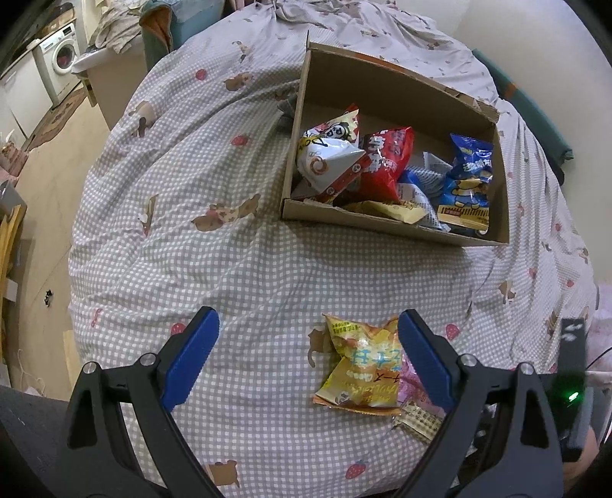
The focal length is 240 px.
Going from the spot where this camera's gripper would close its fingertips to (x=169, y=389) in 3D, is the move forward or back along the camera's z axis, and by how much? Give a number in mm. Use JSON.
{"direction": "back", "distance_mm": 73}

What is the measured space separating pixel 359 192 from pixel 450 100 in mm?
191

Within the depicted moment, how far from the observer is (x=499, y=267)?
0.300 m

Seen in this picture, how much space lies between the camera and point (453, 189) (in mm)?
224

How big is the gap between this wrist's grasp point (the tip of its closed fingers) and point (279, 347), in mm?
98

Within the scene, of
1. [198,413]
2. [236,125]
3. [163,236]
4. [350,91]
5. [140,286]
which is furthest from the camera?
[236,125]

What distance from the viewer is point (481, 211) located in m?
0.221

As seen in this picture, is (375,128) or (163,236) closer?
(163,236)

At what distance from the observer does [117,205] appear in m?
0.224

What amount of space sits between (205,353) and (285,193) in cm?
13.0

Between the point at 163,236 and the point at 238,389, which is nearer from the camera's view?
the point at 238,389

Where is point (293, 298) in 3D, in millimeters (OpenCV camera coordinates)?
(-13, 51, 225)

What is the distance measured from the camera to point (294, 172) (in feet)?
0.673

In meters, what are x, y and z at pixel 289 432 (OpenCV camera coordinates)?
(-0.017, 0.176, 0.171)

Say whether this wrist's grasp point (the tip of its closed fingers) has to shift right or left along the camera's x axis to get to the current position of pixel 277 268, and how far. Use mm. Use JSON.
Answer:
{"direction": "left", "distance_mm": 30}

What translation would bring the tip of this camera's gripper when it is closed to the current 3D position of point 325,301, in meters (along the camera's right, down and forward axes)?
(0.019, 0.021, 0.101)

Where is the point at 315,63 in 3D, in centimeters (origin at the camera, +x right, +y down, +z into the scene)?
(0.9, -21.0, 21.2)

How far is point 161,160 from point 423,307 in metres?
0.378

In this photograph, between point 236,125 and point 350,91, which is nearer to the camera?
point 350,91

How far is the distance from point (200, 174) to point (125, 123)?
166mm

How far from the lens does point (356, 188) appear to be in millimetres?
242

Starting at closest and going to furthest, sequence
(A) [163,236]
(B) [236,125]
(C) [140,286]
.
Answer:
(C) [140,286], (A) [163,236], (B) [236,125]

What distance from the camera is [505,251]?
31.5cm

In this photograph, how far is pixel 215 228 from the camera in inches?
9.42

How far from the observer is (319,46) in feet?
1.015

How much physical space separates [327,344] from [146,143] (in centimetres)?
34.7

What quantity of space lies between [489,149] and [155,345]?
424mm
